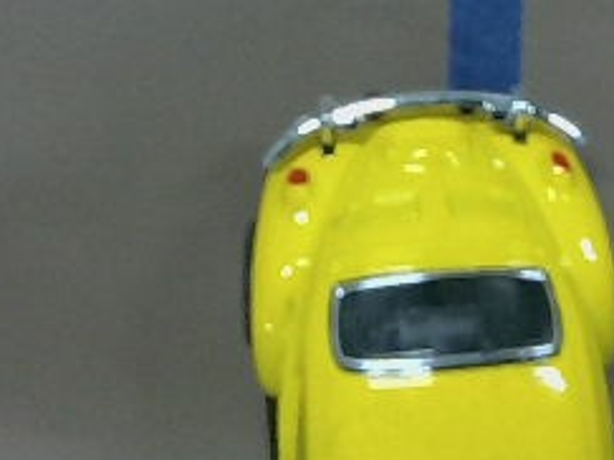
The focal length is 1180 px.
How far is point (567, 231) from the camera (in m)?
0.141
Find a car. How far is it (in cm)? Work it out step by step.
Position in the image: (435, 317)
Edges: (271, 415), (609, 407)
Apparent size = sqrt((609 - 271)^2 + (415 - 407)^2) = 338 px
Physical size: about 4.0 cm
Distance from the camera = focal length * physical size / apparent size = 1180 * 4.0 / 338 = 14.0 cm
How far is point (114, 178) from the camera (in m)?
0.162
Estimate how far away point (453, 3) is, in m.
0.161
